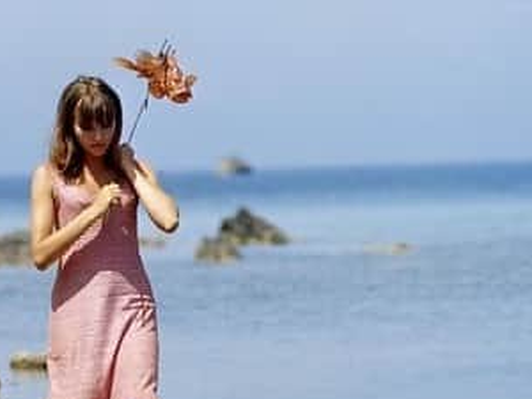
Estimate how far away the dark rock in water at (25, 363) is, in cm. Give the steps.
Endpoints: (9, 362), (46, 362)
Actual size ≈ 36.6 cm
Apparent size = 46 − 9 = 37 px
Focal length ≈ 3320 px
Distance = focal length × actual size / apparent size = 3320 × 36.6 / 37 = 3284.1 cm
